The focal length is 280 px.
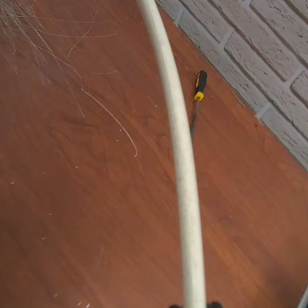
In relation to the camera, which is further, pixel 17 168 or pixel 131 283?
pixel 17 168

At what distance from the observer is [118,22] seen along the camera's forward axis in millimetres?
465

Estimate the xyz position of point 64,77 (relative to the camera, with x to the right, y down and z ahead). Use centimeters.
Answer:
(-10.9, -9.0, 37.3)

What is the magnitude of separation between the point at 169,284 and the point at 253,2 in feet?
1.446

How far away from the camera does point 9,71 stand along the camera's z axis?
35.4 cm

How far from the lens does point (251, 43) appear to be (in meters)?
0.491

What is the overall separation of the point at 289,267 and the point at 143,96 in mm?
297

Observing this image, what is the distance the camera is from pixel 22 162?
0.307 meters

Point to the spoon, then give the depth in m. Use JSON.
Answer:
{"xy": [179, 140], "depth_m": 0.087}

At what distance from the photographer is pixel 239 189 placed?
1.246 ft

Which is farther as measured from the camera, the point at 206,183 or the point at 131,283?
the point at 206,183

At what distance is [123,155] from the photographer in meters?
0.345

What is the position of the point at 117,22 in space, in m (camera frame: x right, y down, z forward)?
(-0.055, -0.199, 0.463)

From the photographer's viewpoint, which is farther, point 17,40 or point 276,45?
point 276,45

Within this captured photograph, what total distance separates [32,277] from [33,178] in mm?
89

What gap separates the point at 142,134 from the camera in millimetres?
370

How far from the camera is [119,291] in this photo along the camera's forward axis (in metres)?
0.274

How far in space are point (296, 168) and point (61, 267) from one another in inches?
14.97
